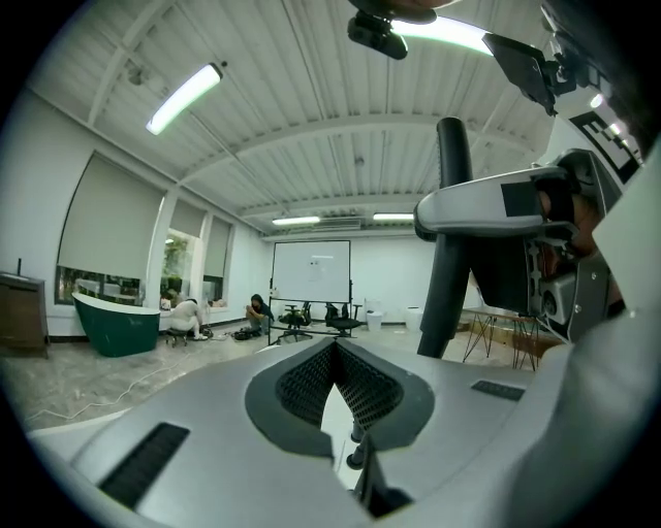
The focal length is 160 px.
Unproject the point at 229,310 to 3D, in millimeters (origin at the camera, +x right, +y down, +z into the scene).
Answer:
(-2504, 1208, 3270)

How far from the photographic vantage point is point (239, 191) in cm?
268.8

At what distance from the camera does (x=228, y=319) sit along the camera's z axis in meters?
3.195

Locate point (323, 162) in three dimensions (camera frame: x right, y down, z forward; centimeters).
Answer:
(-14.7, -148.5, 210.9)

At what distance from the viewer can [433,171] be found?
2.090 m

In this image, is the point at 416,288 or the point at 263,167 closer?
the point at 263,167

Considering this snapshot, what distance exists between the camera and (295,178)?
8.134ft

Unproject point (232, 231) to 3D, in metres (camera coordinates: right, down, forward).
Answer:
(-2.530, -0.747, 3.494)

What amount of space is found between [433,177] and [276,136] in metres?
2.500

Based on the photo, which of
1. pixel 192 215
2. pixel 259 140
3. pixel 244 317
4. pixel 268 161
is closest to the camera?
pixel 259 140

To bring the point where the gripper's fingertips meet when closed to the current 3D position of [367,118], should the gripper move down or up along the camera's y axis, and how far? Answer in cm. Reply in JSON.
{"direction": "up", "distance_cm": 159.2}

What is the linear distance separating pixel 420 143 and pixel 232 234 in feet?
13.802

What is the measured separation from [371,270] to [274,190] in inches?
116.70

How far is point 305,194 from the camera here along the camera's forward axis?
9.734 feet

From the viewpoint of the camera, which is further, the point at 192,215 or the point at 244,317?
the point at 244,317

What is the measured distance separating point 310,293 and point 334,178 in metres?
1.930

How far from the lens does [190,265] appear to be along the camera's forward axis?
2.518 m

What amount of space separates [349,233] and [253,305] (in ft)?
9.232

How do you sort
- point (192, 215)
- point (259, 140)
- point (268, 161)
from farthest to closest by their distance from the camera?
point (192, 215)
point (268, 161)
point (259, 140)

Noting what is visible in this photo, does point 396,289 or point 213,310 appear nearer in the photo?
point 213,310

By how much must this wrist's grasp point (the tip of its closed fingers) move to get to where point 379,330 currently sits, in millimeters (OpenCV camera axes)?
(1062, 1570, 3271)

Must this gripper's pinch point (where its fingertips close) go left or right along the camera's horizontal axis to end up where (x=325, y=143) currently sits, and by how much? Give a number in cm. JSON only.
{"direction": "left", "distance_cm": 11.0}

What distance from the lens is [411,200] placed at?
2.717 metres

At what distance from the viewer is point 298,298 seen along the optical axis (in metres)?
2.148

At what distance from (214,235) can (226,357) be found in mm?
2661

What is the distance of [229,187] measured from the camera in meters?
2.517

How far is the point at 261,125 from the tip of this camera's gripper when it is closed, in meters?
2.289
